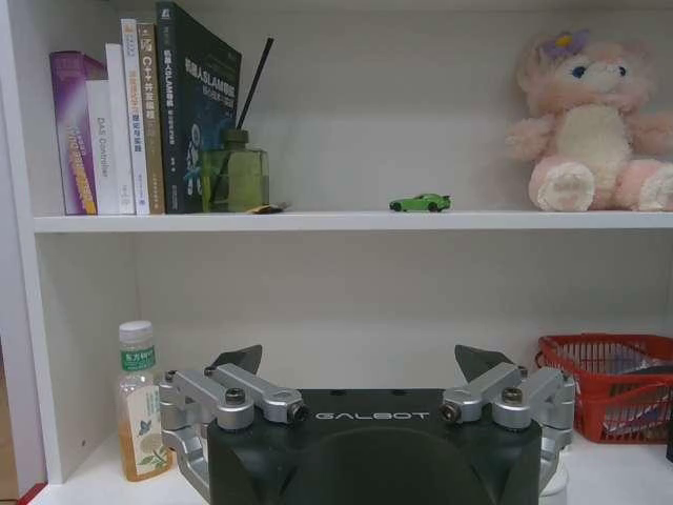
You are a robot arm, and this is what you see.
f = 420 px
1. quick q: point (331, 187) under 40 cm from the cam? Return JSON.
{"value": false}
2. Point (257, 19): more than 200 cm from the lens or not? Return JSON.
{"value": false}
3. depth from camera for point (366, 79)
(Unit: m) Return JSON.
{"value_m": 0.688}
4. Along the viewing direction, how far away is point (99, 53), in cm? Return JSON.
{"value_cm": 61.7}
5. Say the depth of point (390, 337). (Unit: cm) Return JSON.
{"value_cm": 75.2}
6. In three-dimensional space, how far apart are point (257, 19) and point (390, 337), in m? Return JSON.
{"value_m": 0.585}
